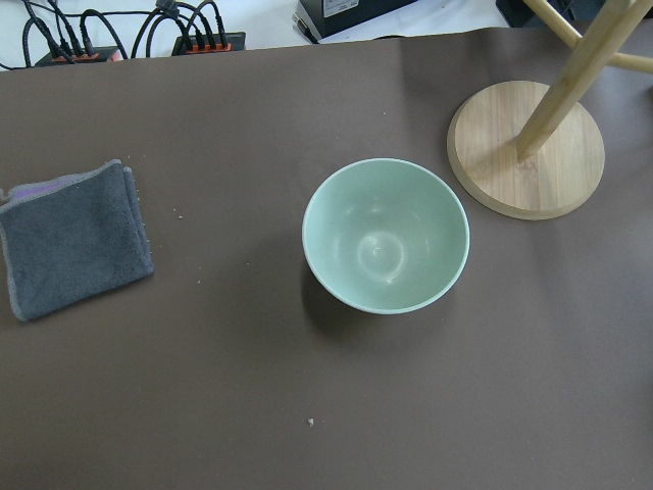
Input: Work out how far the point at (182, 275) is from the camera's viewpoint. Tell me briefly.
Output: About 17 inches.
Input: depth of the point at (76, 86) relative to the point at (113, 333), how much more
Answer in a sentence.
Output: It's 3 inches deeper.
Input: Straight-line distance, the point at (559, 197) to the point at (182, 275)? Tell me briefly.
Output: About 14 inches.
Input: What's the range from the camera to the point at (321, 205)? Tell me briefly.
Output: Around 16 inches.
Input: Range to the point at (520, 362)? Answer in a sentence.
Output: It's 16 inches away.
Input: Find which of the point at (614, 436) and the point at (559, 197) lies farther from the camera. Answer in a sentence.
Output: It's the point at (559, 197).
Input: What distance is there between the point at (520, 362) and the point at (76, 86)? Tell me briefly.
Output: Close to 20 inches.
